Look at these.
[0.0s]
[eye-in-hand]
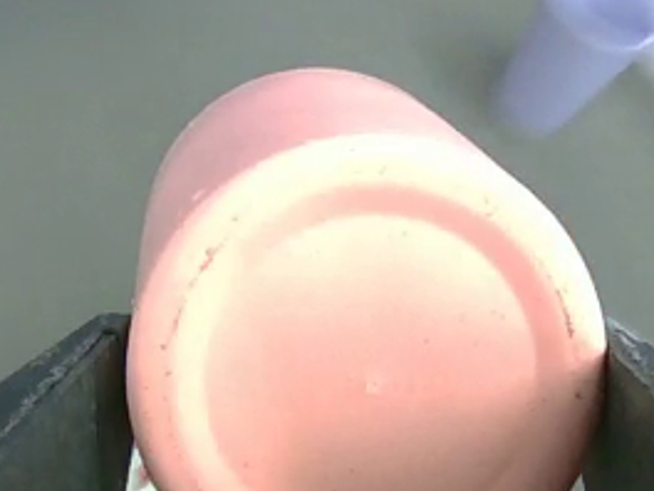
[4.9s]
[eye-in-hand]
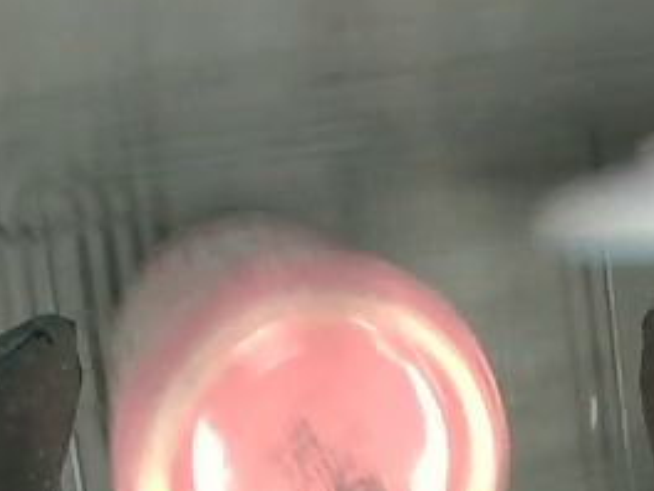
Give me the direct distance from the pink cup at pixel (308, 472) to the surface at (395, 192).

15.9 centimetres.

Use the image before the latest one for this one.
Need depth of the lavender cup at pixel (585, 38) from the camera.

65.0 centimetres.

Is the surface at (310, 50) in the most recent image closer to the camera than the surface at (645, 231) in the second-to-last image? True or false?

True.

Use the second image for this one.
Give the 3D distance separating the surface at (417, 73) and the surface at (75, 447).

17.6 centimetres.

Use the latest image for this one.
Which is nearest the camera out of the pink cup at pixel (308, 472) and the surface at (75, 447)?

The pink cup at pixel (308, 472).

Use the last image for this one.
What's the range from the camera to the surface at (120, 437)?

19.9 centimetres.

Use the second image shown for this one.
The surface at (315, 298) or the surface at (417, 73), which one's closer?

The surface at (315, 298).

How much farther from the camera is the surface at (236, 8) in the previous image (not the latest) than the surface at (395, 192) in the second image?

38.5 centimetres.

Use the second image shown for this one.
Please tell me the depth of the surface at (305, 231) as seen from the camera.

34.2 centimetres.

